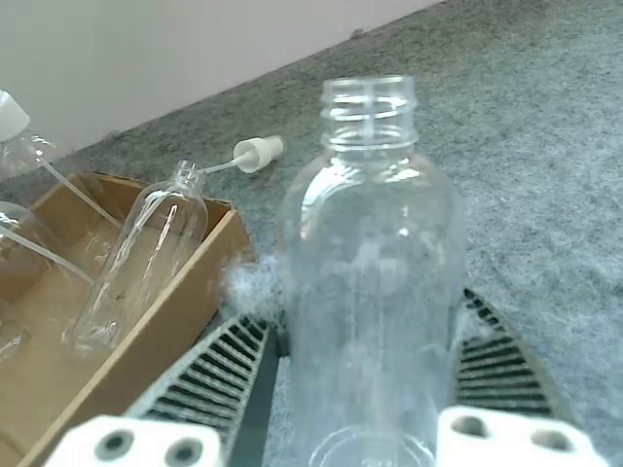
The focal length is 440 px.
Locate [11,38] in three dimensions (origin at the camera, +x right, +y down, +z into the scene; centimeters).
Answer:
(-24.0, -15.6, 35.0)

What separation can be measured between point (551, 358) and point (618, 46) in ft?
0.926

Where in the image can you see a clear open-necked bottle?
(370,282)

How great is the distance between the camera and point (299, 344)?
11.8 cm

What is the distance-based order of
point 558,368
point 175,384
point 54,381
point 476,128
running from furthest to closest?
point 476,128, point 54,381, point 558,368, point 175,384

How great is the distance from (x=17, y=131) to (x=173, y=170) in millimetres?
137

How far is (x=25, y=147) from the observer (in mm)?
239

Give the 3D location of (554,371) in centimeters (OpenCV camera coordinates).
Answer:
(10.3, 5.9, 18.8)

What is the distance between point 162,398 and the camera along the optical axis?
3.60 inches

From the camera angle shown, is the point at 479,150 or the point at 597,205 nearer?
the point at 597,205

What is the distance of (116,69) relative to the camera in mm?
393

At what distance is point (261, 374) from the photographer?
0.104 m

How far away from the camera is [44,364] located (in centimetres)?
25.0

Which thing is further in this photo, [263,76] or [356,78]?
[263,76]

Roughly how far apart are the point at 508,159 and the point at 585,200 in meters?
0.054

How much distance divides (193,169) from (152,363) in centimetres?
10.8

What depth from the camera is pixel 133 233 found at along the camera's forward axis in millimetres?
233

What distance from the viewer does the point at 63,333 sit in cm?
26.3
